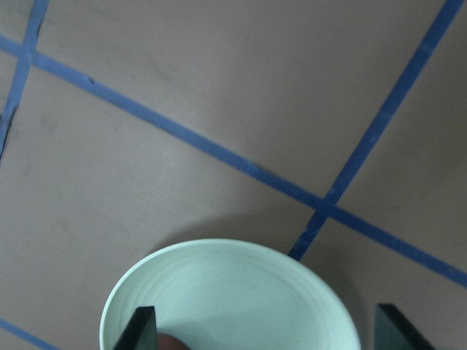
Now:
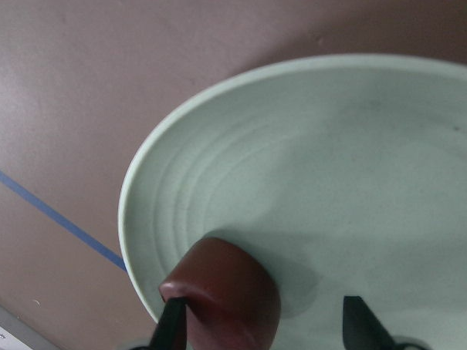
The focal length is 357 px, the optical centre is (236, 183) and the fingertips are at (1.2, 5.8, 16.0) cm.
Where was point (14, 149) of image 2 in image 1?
[7, 299]
